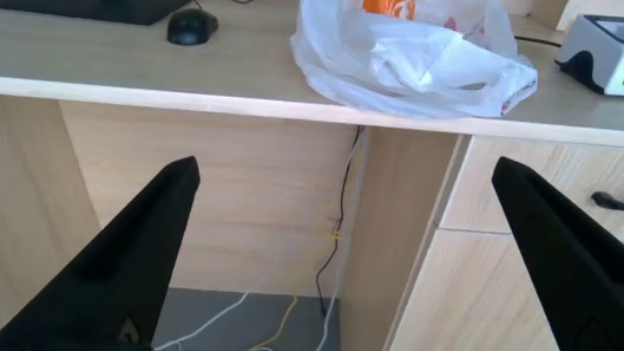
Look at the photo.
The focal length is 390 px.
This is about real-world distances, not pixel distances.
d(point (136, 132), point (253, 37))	535 millimeters
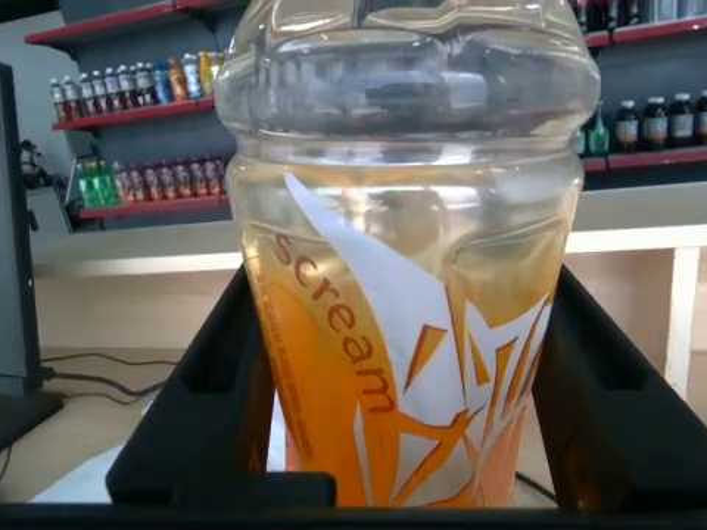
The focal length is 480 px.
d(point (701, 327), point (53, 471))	625 millimeters
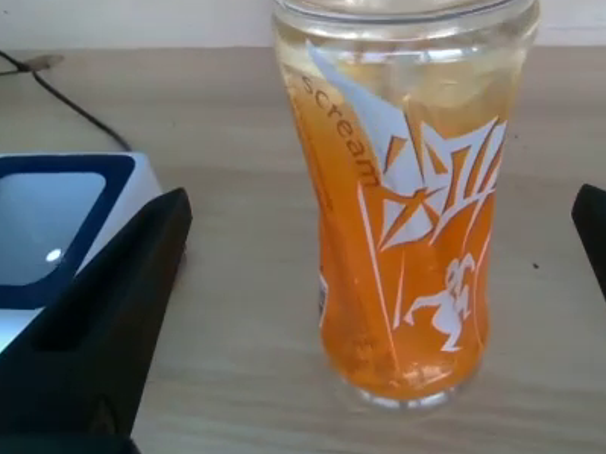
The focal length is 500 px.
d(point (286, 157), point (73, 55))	304 millimeters
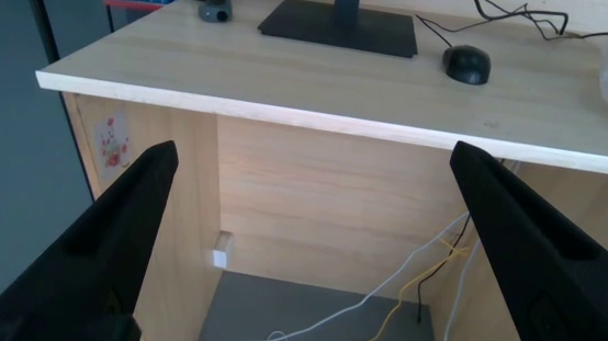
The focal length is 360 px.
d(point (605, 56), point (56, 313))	588 millimeters
